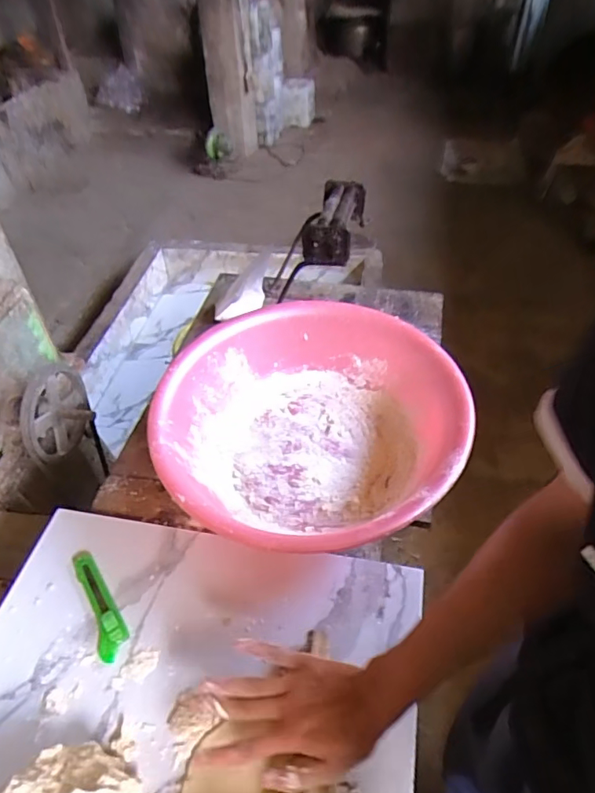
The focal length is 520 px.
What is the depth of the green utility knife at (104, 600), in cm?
62.1
